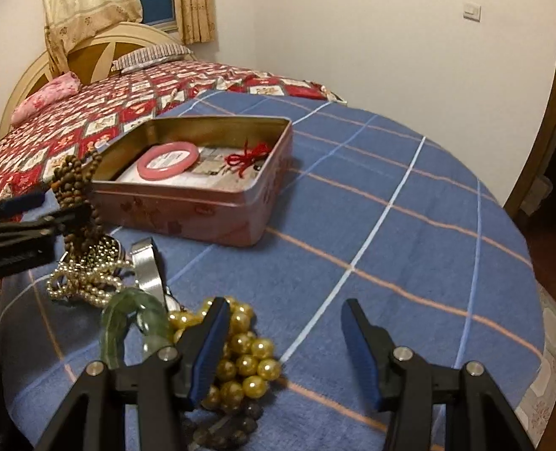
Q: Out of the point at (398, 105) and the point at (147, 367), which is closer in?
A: The point at (147, 367) is nearer.
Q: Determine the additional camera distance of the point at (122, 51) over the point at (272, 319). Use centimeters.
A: The point at (122, 51) is farther by 134.7 cm.
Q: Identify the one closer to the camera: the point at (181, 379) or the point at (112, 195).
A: The point at (181, 379) is closer.
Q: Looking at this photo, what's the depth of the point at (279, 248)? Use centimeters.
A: Depth: 19.0 cm.
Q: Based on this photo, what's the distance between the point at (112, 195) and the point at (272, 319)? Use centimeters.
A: About 16.7 cm, straight-line.
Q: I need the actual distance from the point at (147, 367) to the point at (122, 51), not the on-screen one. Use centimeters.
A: Around 244.0 cm, point to point.
